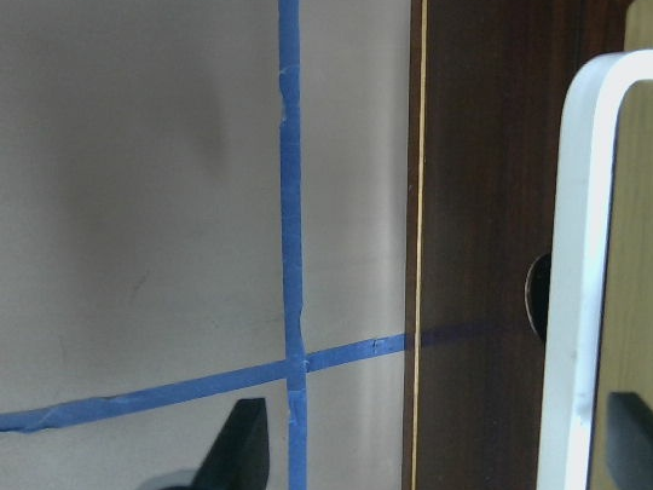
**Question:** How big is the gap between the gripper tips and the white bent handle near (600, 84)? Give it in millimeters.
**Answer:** I'd put it at 99mm.

